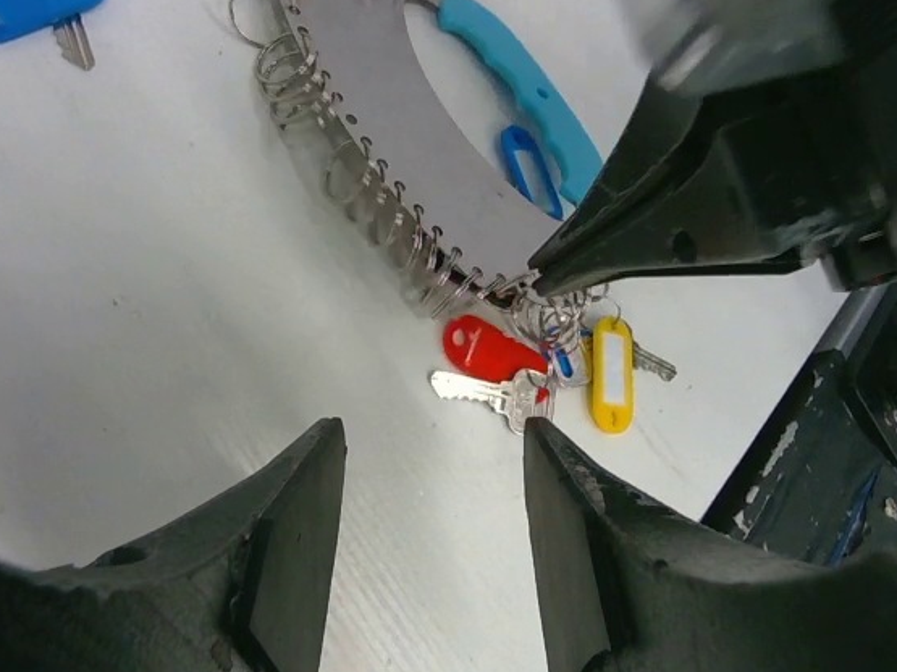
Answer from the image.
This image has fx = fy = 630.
Q1. Turning the photo 90 degrees so its left edge becomes the bottom, would the yellow tag at 613,335 be below or above the gripper?
A) below
B) above
A1. B

Q2. To push the yellow tag at 613,335 off the nearer of the photo's left and right edges, which side of it do I poke, left or right?
A) left
B) right
A2. A

